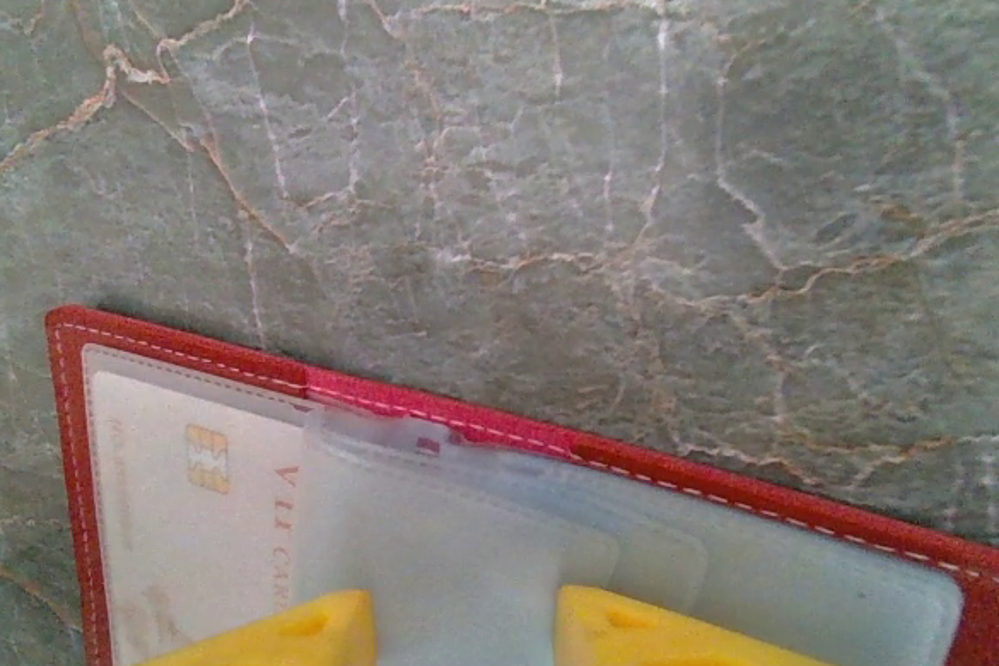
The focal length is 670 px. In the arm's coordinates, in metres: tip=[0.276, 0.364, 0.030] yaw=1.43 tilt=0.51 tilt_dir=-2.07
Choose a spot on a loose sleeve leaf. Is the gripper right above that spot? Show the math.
Loose sleeve leaf: at (470, 559)
Going straight down, the gripper lands at: (469, 607)
Gap right in the picture ≈ 0.000 m
Gap up in the picture ≈ 0.008 m
Picture right, in the arm's axes = (cos(yaw), sin(yaw)) = (cos(1.43), sin(1.43)) = (0.140, 0.990)
Picture up, in the arm's axes = (-sin(yaw), cos(yaw)) = (-0.990, 0.140)
Move = gap right · picture right + gap up · picture up = 0.000 · (0.140, 0.990) + 0.008 · (-0.990, 0.140) = (-0.008, 0.001) m
New position = tip + move = (0.276, 0.364) + (-0.008, 0.001) = (0.268, 0.365) m
Distance to move = √((-0.008)² + 0.001²) = 0.008 m
Lined up (within 0.02 m)? 0.008 < 0.02, so yes
